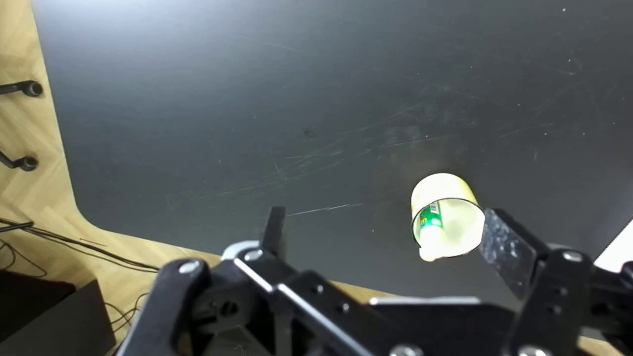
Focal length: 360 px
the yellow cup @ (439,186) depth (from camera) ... 488 mm.
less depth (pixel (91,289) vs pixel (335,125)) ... Pixel (335,125).
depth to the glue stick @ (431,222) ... 476 mm.
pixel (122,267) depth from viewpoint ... 1850 mm.
